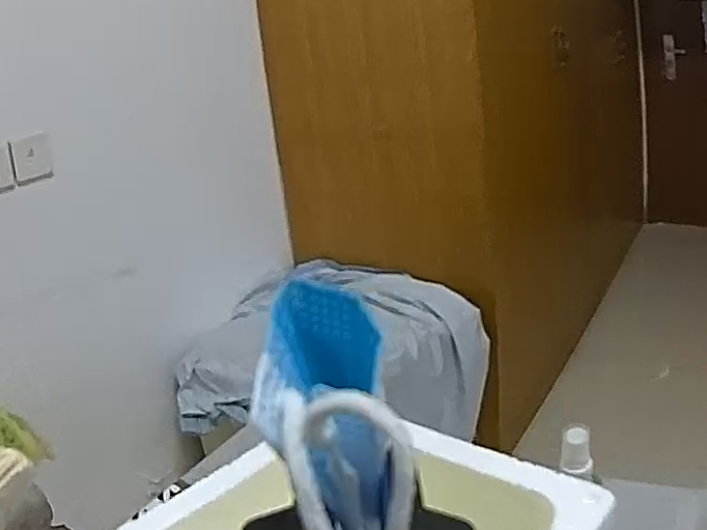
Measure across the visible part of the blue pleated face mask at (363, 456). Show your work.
True span ≈ 1.6 cm
Opposite edges: (291, 477), (408, 444)
Apparent span = sqrt((408 - 291)^2 + (477 - 444)^2) = 122 px
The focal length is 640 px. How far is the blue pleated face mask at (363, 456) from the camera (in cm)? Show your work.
Depth = focal length * true span / apparent span = 640 * 1.6 / 122 = 8.4 cm
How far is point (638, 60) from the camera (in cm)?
323.2
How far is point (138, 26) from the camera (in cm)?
122.8
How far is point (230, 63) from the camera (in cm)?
147.7
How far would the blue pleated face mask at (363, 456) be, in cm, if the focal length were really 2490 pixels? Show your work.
Depth = focal length * true span / apparent span = 2490 * 1.6 / 122 = 32.7 cm
